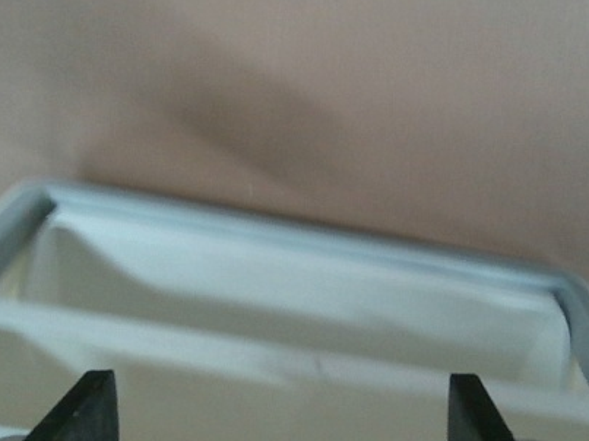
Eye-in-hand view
Of the surface at x=205, y=282 and the stacked drawer fronts at x=284, y=367, the camera is farther from the surface at x=205, y=282.
The vector from the surface at x=512, y=129 to the stacked drawer fronts at x=284, y=367 has a length of 146 mm.
Of the surface at x=325, y=434 and the surface at x=135, y=303, the one sitting further away is the surface at x=135, y=303.
Measured from the camera, the surface at x=217, y=15 is 240 mm away.
